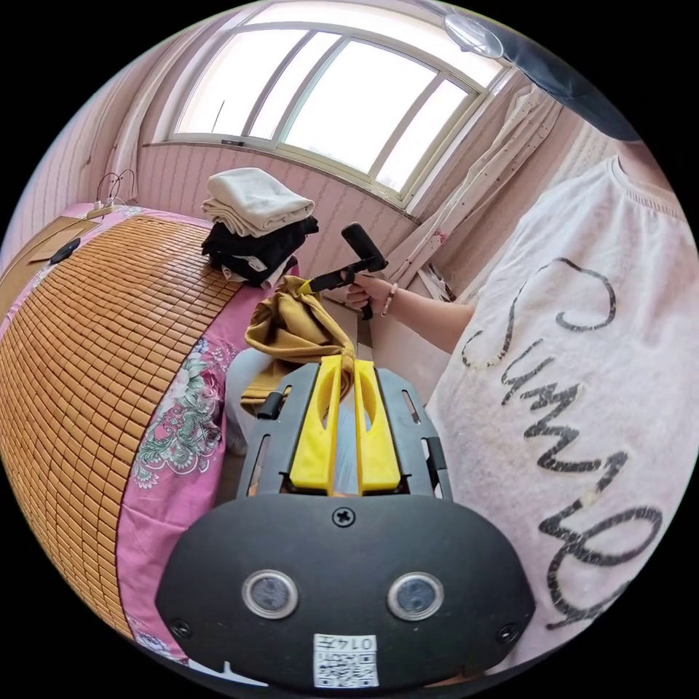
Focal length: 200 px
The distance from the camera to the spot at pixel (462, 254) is 1.12 m.
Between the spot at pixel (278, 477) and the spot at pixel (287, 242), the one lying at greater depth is the spot at pixel (287, 242).
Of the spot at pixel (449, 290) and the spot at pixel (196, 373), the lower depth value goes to the spot at pixel (196, 373).
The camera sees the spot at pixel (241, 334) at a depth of 0.44 m.
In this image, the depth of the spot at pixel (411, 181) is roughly 1.08 m.
